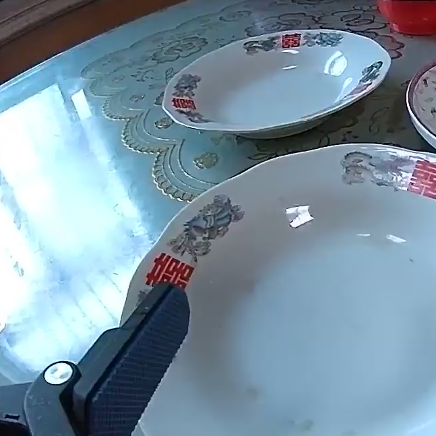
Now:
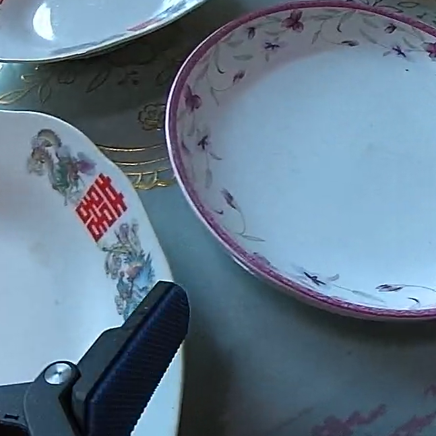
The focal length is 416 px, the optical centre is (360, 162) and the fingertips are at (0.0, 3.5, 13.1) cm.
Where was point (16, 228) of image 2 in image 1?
[346, 229]
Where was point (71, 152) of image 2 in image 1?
[384, 158]
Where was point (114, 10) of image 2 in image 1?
[299, 97]
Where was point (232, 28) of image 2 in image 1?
[416, 81]
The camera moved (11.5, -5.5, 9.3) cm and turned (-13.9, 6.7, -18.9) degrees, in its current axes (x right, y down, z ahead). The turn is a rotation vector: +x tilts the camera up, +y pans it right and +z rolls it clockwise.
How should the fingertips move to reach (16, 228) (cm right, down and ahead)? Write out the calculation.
Same point in image 1: (346, 229)
Lens distortion: too large to triangulate
Depth by eye ≈ 13.5 cm
Right of the camera ≈ -15.2 cm
Down from the camera ≈ 2.9 cm
From the fingertips = (right, down, depth) - fingertips = (-15.2, 2.9, 13.5) - (0.0, 3.5, 13.1) = (-15.2, -0.6, 0.4) cm
Between the fingers? no
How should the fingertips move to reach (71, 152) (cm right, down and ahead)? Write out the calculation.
Same point in image 1: (384, 158)
Lens distortion: too large to triangulate
Depth by eye ≈ 14.2 cm
Right of the camera ≈ -12.0 cm
Down from the camera ≈ -0.4 cm
From the fingertips = (right, down, depth) - fingertips = (-12.0, -0.4, 14.2) - (0.0, 3.5, 13.1) = (-12.0, -3.9, 1.1) cm
Between the fingers? no
